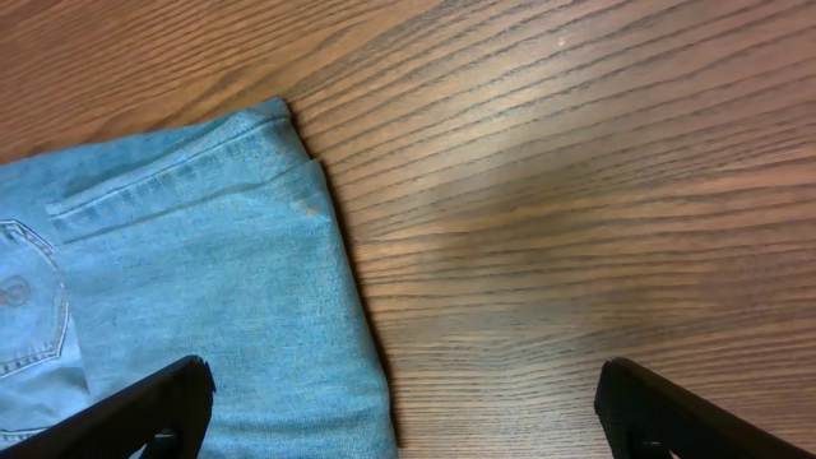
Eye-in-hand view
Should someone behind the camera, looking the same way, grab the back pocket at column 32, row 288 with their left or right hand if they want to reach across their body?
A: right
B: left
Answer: A
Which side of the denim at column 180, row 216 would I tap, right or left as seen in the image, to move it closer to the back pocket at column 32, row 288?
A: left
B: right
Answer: B
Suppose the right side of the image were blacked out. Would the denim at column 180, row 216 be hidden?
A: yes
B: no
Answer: B
